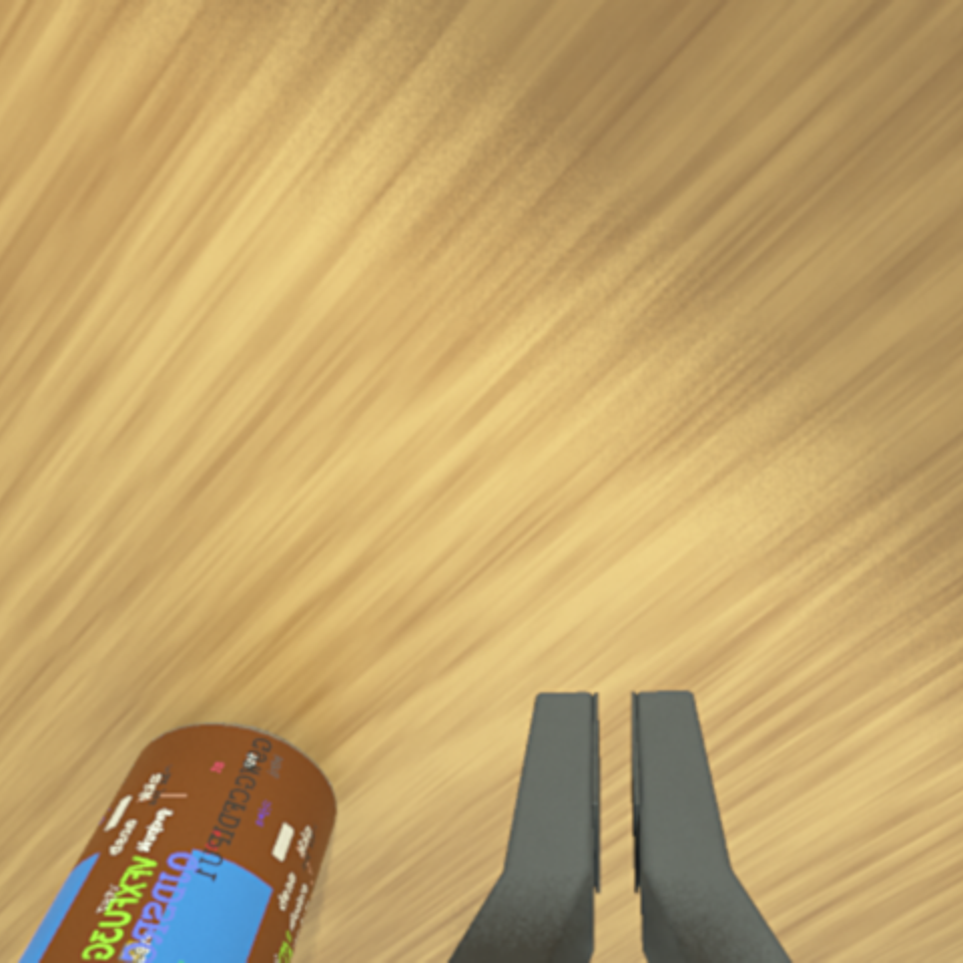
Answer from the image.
Between the can at [197, 855] and the spot at pixel [454, 229], the end effector is closest to the spot at pixel [454, 229].
The spot at pixel [821, 139] sits 17.1 cm from the gripper's fingertips.
